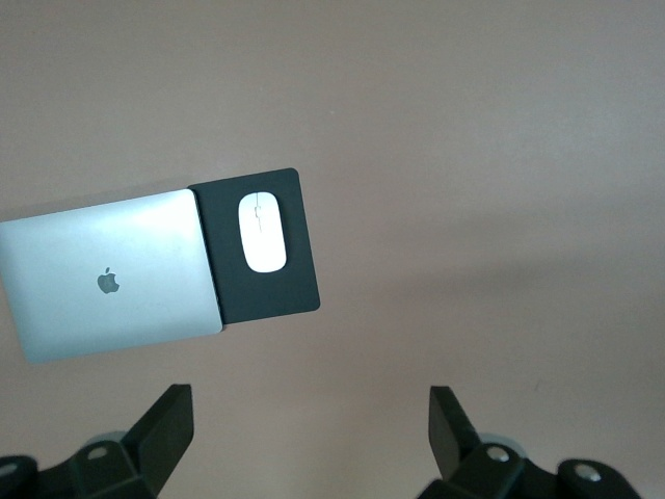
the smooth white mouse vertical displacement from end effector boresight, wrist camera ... Up: 58 mm.
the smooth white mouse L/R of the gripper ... Left.
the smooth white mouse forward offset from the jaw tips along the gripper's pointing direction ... 414 mm.
